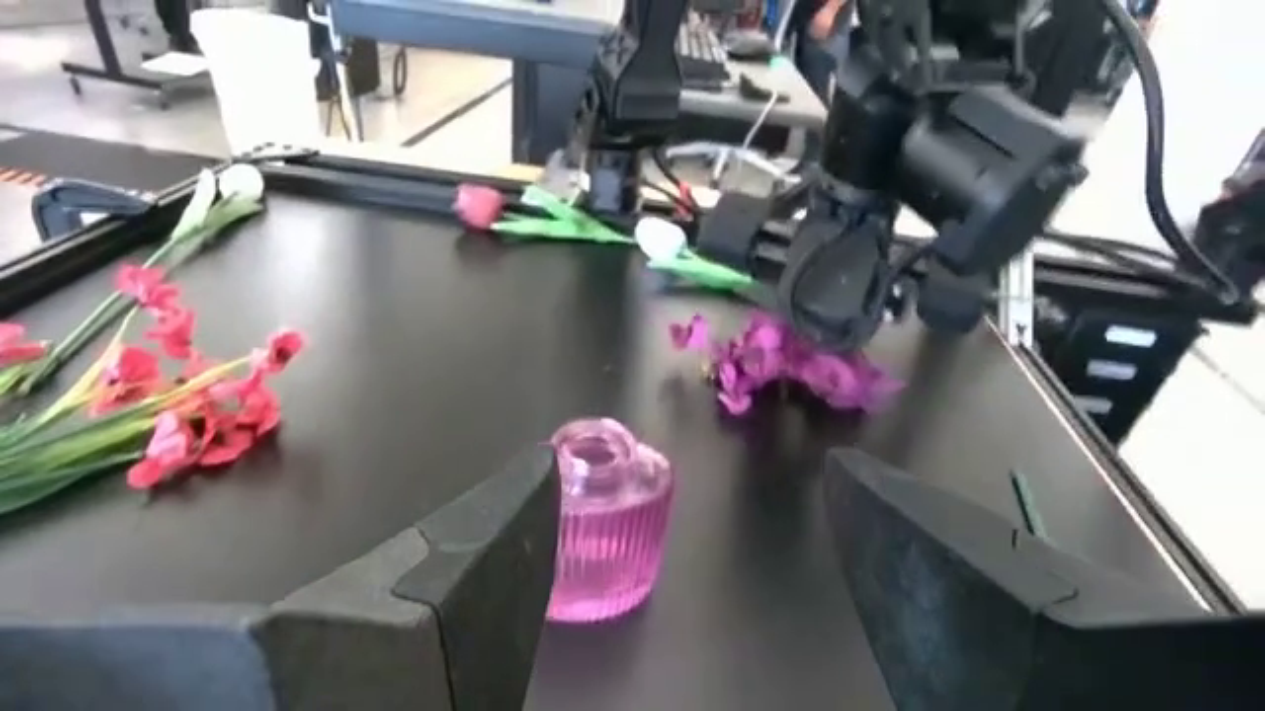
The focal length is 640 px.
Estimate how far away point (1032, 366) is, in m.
0.51
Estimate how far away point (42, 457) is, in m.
0.29
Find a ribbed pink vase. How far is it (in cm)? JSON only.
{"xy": [617, 474], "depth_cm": 24.3}
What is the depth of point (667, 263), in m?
0.56
